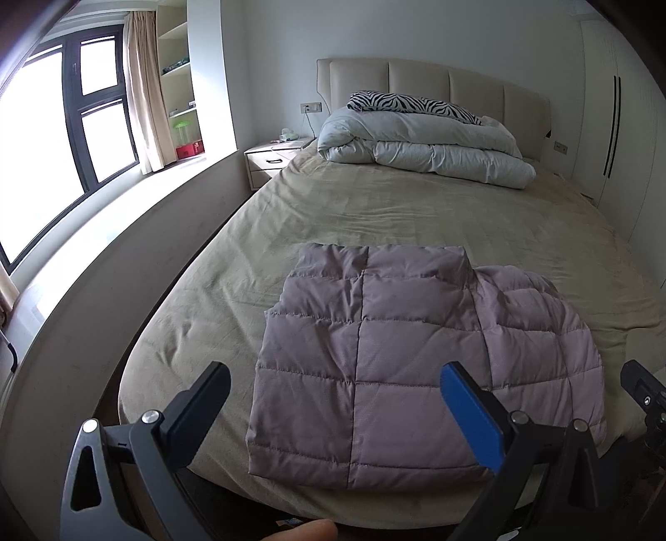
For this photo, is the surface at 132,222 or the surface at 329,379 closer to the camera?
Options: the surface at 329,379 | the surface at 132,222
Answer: the surface at 329,379
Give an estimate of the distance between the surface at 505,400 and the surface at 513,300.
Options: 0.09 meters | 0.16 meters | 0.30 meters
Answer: 0.16 meters
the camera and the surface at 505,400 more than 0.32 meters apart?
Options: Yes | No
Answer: No
